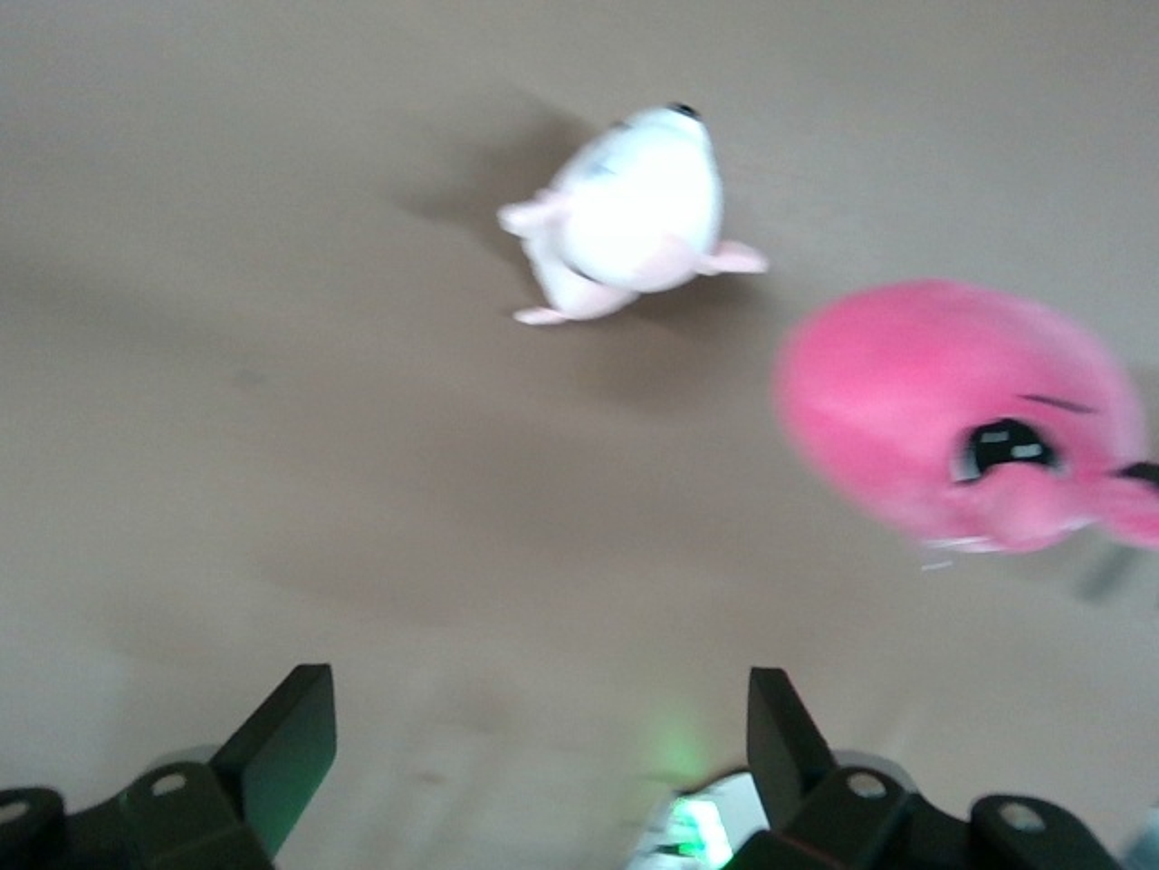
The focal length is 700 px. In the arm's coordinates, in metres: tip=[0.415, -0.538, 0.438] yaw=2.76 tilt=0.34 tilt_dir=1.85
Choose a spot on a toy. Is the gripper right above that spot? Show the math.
Toy: pixel (622, 227)
Where the gripper would land: (455, 337)
Error right in the image ≈ 0.095 m
Error up in the image ≈ 0.091 m
Image right, in the arm's axes = (cos(yaw), sin(yaw)) = (cos(2.76), sin(2.76)) = (-0.928, 0.372)
Image up, in the arm's axes = (-sin(yaw), cos(yaw)) = (-0.372, -0.928)
Move = error right × image right + error up × image up = 0.095 × (-0.928, 0.372) + 0.091 × (-0.372, -0.928) = (-0.122, -0.049) m
New position = tip + move = (0.415, -0.538) + (-0.122, -0.049) = (0.293, -0.587) m
Length of the move = √((-0.122)² + (-0.049)²) = 0.131 m
Lined up (within 0.02 m)? 0.131 ≥ 0.02, so no
